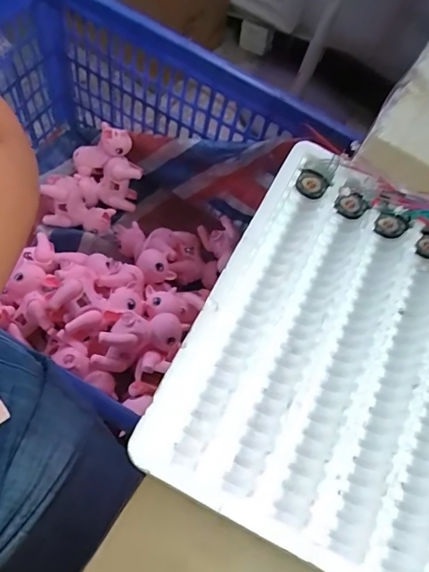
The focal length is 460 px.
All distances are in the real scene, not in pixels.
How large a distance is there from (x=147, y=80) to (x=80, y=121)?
34.9 centimetres

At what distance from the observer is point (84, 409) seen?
39.5cm

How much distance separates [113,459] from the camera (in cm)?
36.1

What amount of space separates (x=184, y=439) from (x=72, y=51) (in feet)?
3.21

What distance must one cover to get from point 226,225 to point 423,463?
887mm

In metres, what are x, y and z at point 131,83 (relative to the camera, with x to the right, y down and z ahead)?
(-0.178, -0.433, 0.975)

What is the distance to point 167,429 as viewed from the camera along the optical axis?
257mm

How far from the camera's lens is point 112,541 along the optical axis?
9.83 inches

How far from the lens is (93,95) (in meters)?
1.09

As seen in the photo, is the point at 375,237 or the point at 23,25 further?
the point at 23,25

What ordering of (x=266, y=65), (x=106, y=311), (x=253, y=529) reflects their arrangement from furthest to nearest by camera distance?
(x=266, y=65) → (x=106, y=311) → (x=253, y=529)

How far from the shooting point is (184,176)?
1083 millimetres

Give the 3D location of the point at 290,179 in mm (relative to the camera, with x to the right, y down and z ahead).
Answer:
(54, -75, 321)

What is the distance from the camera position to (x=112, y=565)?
245 millimetres

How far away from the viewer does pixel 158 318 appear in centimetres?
85.9

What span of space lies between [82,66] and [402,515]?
1057 mm

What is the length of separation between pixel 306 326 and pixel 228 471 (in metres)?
0.10

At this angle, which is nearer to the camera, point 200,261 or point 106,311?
point 106,311

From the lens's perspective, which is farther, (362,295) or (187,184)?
(187,184)

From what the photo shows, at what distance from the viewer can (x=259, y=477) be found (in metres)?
0.24

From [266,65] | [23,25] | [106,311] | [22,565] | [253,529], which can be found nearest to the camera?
[253,529]

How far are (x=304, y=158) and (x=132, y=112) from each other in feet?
2.78

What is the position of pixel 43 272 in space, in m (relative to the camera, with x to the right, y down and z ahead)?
(-0.363, -0.029, 0.968)
